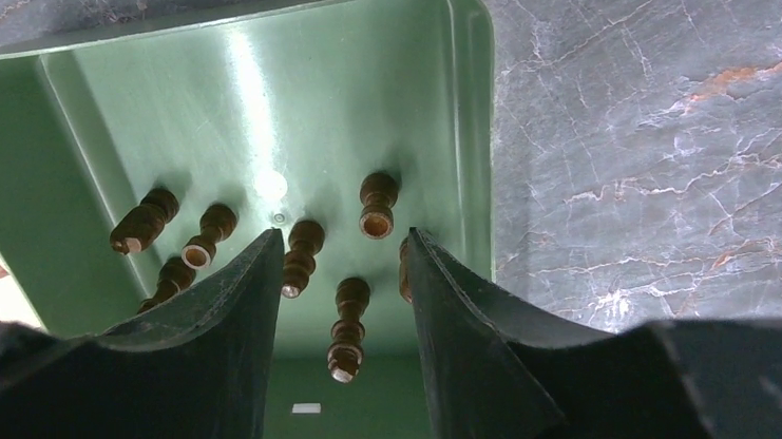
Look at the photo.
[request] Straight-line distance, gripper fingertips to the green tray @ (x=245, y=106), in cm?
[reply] 8.1
